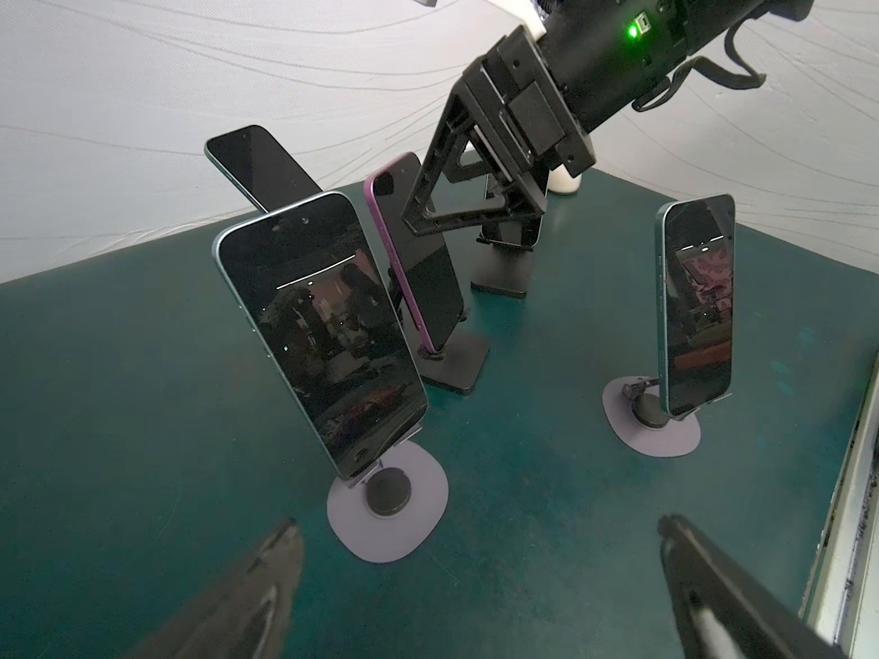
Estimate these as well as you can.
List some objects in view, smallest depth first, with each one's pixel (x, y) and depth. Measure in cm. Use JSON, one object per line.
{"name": "black smartphone", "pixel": [307, 278], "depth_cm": 19.1}
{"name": "light blue smartphone", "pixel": [694, 239], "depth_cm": 25.9}
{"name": "purple phone stand", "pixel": [382, 515], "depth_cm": 26.9}
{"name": "purple phone stand", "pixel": [677, 438], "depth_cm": 33.0}
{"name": "black smartphone", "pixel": [250, 157], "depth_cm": 36.1}
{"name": "black phone stand", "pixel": [456, 368], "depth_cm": 36.5}
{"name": "black phone stand", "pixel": [504, 270], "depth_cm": 48.8}

